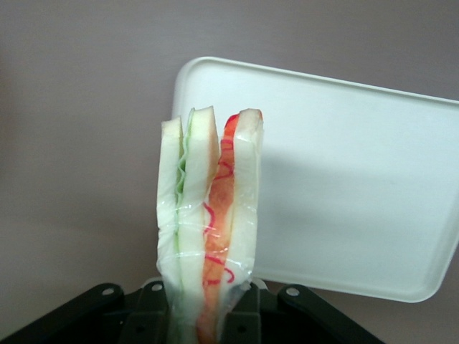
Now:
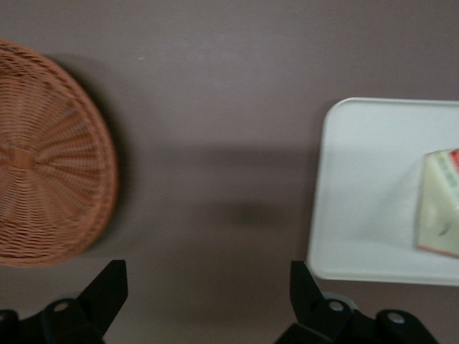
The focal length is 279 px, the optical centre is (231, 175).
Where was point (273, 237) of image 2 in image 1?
[124, 212]
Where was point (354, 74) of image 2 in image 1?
[213, 33]
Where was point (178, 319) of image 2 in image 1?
[18, 296]
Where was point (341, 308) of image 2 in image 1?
on the gripper
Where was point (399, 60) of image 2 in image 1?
[262, 23]
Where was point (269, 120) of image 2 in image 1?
[118, 75]
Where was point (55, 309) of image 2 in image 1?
on the gripper
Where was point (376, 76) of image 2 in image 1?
[237, 38]
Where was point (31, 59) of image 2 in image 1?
out of view
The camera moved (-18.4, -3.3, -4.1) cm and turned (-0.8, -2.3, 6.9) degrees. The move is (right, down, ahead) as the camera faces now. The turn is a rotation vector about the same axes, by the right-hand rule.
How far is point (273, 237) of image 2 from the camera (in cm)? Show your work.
In image 1: (124, 212)
Lens distortion: small
Corrected for the turn = (124, 212) rotated by (0.8, 2.3, -6.9) degrees = (142, 219)
Parallax in x = 142 - 273 = -131 px
Pixels from centre = 142 - 231 = -89 px
Depth = (focal length * move right - pixels from centre * move ahead) / parallax = (279 * (-18.4) - (-89) * (-4.1)) / (-131) = (-5133.6 - 364.9) / (-131) = -5498.5 / (-131) = 42.0 cm
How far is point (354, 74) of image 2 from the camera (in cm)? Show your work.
In image 1: (213, 33)
Lens distortion: small
Corrected for the turn = (213, 33) rotated by (0.8, 2.3, -6.9) degrees = (207, 31)
Parallax in x = 207 - 354 = -147 px
Pixels from centre = 207 - 231 = -24 px
Depth = (focal length * move right - pixels from centre * move ahead) / parallax = (279 * (-18.4) - (-24) * (-4.1)) / (-147) = (-5133.6 - 98.4) / (-147) = -5232 / (-147) = 35.6 cm
